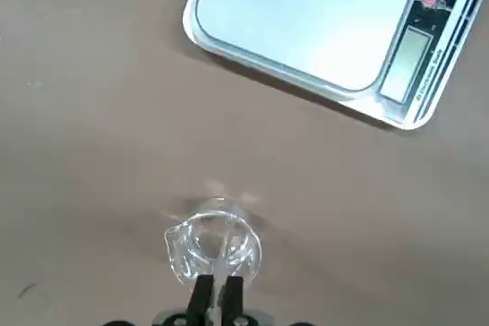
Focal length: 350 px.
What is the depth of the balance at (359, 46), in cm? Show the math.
Actual size ≈ 20.1 cm
Opposite edges: (199, 46), (463, 46)
Size in pixels = 463 − 199 = 264 px
Depth = focal length × actual size ÷ size in pixels = 350 × 20.1 ÷ 264 = 26.6 cm
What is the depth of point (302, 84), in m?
0.258
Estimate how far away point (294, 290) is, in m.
0.303
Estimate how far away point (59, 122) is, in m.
0.282
